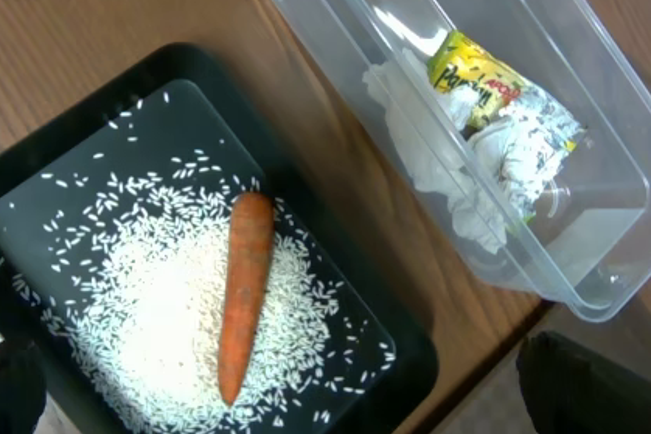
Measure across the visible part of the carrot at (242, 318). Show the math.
Real size ≈ 12.6 cm
Edge pixels: (236, 396), (254, 193)
Apparent size = √((254 − 236)² + (396 − 193)²) = 204 px
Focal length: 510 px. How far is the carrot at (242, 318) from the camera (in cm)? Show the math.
Distance from the camera = focal length × real size / apparent size = 510 × 12.6 / 204 = 31.5 cm
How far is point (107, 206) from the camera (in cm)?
31.8
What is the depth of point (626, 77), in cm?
31.1
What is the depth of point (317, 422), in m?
0.335
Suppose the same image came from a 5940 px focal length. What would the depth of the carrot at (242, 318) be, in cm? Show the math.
Distance from the camera = focal length × real size / apparent size = 5940 × 12.6 / 204 = 366.9 cm
